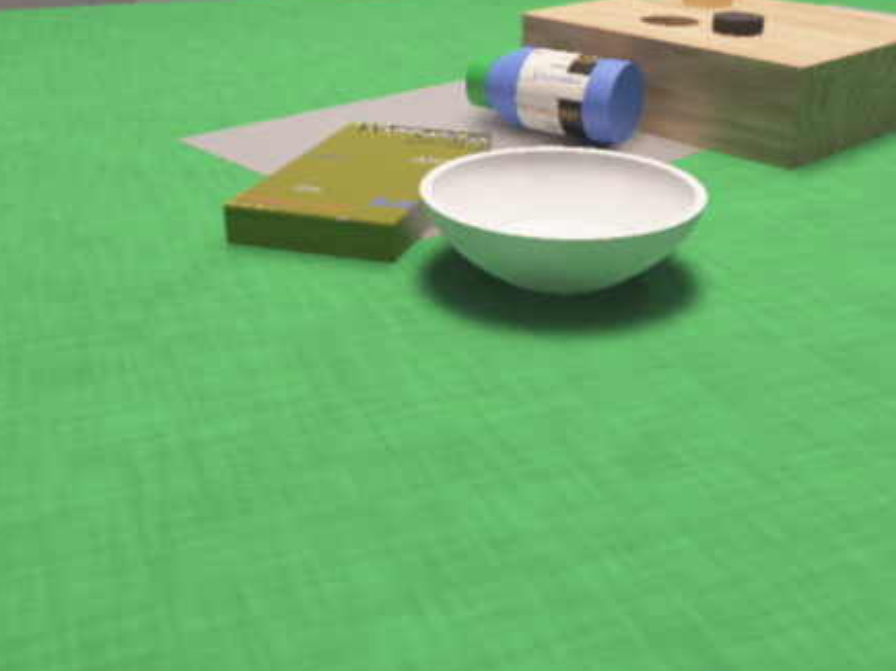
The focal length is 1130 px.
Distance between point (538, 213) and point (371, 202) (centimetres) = 7.1 centimeters
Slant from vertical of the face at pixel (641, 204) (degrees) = 40 deg
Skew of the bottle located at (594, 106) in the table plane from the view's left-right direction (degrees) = 35 deg
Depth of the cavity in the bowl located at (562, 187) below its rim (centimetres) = 2.6 centimeters
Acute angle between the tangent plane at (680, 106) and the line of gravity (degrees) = 0 deg
